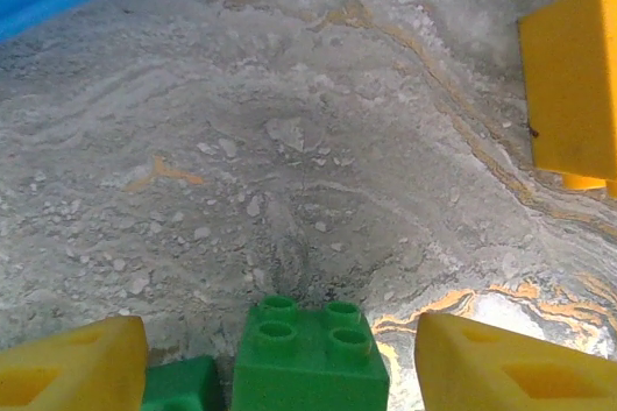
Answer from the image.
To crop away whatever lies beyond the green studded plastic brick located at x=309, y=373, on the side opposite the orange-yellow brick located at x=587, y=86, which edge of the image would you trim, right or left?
Left
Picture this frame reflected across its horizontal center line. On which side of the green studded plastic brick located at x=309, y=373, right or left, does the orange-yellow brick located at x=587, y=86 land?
Right
